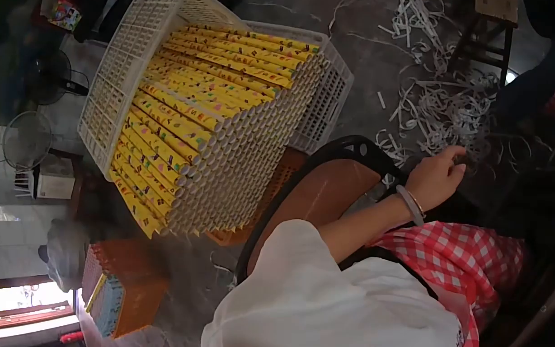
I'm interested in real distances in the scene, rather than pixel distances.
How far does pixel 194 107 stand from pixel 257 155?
0.26m

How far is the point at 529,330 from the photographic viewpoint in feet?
0.93

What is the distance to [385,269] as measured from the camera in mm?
338

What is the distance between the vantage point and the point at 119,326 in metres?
1.58

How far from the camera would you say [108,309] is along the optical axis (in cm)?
144.0

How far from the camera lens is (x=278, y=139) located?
907 mm

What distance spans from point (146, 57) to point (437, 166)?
78.8cm

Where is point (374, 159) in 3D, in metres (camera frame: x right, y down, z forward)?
(0.209, -0.032, 0.577)

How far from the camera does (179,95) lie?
0.75 m

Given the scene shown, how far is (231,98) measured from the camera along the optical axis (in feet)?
2.50

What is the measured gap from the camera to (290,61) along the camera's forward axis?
2.595 feet

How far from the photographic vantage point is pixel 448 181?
1.063 feet

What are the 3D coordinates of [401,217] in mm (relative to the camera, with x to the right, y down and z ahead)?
(159, 57, 330)

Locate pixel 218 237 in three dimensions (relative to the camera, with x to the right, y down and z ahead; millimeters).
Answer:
(-240, 252, 1077)

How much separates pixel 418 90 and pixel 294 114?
0.64m

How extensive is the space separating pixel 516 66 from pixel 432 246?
4.033ft

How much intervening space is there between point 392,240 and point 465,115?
92.3 centimetres
